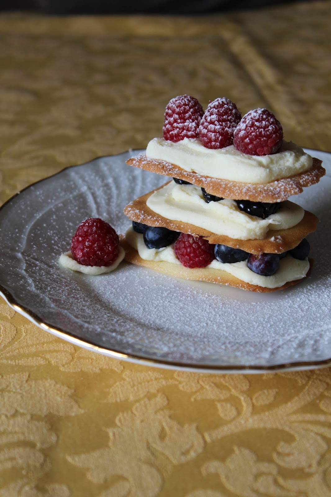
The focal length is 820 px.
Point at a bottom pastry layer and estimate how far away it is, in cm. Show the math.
Location: (200, 273)
Edges: (125, 258), (303, 279)
Size in pixels = sqrt((303 - 125)^2 + (279 - 258)^2) = 179 px
True size: about 8.0 cm
Depth = focal length * true size / size in pixels = 820 * 8.0 / 179 = 36.6 cm
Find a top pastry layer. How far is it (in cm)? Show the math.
Location: (236, 187)
Edges: (126, 163), (317, 182)
Size in pixels = sqrt((317 - 126)^2 + (182 - 163)^2) = 192 px
True size: about 8.1 cm
Depth = focal length * true size / size in pixels = 820 * 8.1 / 192 = 34.6 cm
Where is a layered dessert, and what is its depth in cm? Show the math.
Location: (224, 200)
Edges: (173, 98), (270, 290)
Size in pixels = sqrt((270 - 173)^2 + (290 - 98)^2) = 215 px
True size: about 9.4 cm
Depth = focal length * true size / size in pixels = 820 * 9.4 / 215 = 35.9 cm
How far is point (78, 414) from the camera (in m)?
0.30
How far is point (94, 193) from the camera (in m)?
0.43
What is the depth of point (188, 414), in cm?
29.9
